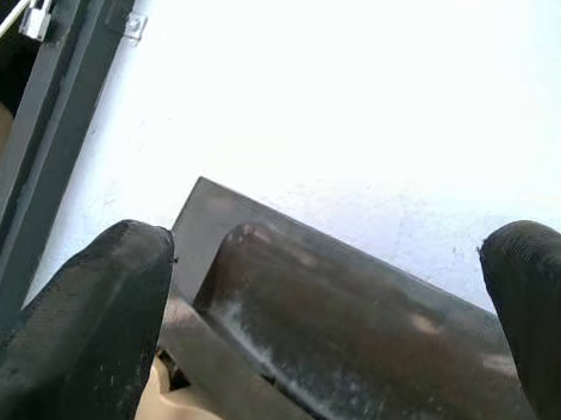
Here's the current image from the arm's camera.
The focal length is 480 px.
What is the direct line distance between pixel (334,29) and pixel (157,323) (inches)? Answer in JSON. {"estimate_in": 21.6}
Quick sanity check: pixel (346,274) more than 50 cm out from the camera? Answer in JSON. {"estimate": false}
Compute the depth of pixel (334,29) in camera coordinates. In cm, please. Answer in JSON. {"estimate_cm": 57.9}
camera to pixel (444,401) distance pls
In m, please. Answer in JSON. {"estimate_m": 0.322}
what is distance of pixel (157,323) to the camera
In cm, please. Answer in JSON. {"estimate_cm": 9.4}
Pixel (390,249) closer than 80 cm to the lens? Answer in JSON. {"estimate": true}
